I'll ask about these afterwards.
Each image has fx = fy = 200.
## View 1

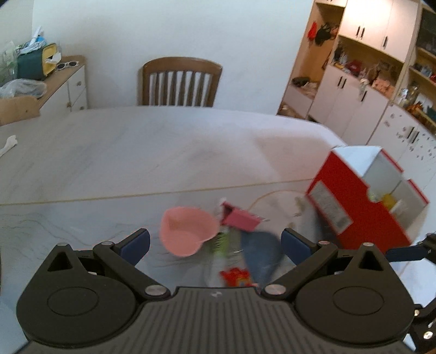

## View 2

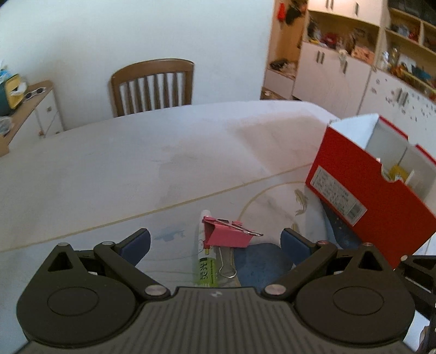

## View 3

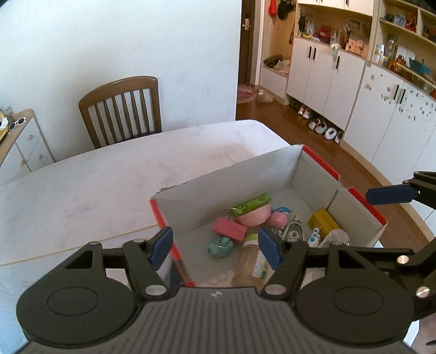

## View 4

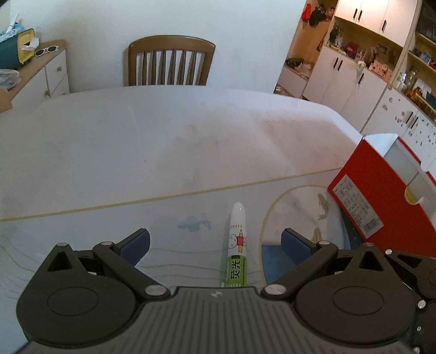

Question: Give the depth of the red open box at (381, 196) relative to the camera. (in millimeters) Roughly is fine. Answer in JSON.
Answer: {"answer_mm": 208}

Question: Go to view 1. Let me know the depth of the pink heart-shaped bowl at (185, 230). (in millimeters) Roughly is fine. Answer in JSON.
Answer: {"answer_mm": 261}

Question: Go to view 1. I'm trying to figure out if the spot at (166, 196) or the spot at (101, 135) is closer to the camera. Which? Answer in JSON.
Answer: {"answer": "spot at (166, 196)"}

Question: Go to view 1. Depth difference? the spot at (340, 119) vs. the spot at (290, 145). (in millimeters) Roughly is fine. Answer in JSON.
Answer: {"answer_mm": 1515}

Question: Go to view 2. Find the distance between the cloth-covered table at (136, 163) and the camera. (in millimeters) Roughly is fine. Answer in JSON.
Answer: {"answer_mm": 316}

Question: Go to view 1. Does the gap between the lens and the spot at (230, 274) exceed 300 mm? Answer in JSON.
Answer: {"answer": false}

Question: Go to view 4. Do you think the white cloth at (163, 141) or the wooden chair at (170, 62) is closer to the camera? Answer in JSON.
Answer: {"answer": "white cloth"}

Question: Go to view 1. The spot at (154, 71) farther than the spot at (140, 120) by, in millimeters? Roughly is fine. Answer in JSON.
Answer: {"answer_mm": 446}

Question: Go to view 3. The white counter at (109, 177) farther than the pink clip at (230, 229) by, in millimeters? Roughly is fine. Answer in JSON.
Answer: {"answer_mm": 119}

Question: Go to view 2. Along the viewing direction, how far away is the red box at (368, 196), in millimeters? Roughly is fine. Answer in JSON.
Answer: {"answer_mm": 209}

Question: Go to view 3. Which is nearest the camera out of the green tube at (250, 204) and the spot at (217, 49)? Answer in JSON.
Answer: {"answer": "green tube at (250, 204)"}

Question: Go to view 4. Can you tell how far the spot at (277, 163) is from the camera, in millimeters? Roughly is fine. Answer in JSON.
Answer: {"answer_mm": 313}

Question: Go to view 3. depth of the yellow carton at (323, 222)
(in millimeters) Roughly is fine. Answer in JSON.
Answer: {"answer_mm": 311}

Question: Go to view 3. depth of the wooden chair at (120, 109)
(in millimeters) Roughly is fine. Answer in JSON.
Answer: {"answer_mm": 1019}

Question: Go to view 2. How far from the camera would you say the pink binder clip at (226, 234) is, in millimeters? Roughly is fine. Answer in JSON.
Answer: {"answer_mm": 202}

